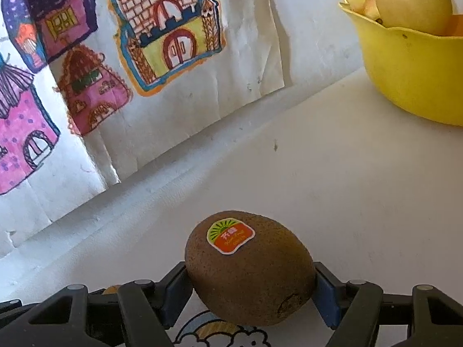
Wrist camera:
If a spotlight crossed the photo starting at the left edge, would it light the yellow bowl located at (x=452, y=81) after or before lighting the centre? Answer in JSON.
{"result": "after"}
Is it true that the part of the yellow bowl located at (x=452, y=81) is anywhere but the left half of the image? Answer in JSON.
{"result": "yes"}
